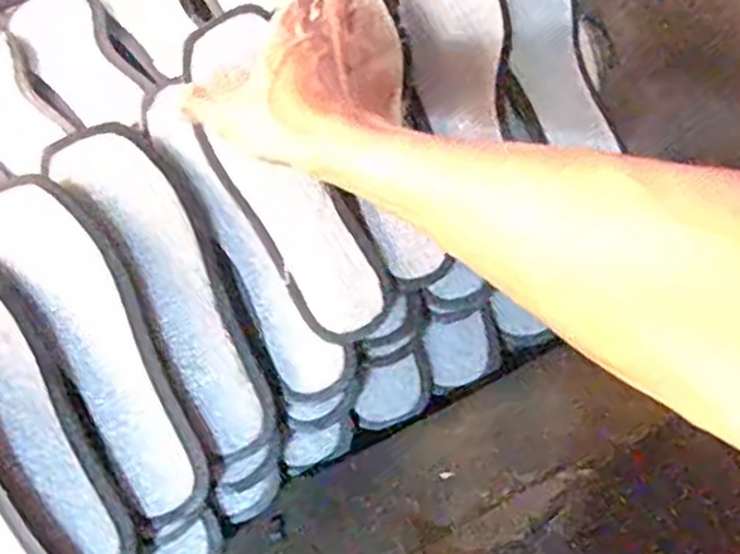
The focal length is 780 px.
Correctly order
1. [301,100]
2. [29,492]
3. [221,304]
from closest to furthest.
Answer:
[301,100], [29,492], [221,304]

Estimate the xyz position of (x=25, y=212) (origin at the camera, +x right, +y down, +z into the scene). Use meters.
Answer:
(-0.226, -0.043, 0.508)

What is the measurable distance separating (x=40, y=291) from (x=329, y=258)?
189 mm

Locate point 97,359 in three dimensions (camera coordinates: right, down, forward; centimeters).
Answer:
(-17.7, 5.4, 50.5)

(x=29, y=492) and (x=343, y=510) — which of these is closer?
(x=29, y=492)

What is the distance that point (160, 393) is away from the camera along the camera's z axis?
51.0 centimetres

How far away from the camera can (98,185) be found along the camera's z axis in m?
0.519

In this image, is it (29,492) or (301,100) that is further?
(29,492)

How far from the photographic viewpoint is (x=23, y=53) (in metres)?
0.649

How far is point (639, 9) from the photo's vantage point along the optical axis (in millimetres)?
908

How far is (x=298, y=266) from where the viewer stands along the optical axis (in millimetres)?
530

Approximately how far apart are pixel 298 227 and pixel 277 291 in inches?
1.82

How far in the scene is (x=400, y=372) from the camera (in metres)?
0.570

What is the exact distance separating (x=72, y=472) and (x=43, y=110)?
0.285 meters

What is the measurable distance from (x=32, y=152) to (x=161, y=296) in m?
0.162

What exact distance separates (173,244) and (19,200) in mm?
103

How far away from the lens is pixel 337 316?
1.730 feet

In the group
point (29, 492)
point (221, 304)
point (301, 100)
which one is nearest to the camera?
point (301, 100)

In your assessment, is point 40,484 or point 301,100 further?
point 40,484

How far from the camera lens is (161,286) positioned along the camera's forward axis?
0.519 m

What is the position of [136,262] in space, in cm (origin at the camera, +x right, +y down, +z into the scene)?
(-15.6, -1.0, 51.8)

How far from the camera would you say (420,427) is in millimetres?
571

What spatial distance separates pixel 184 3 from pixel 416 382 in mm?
366
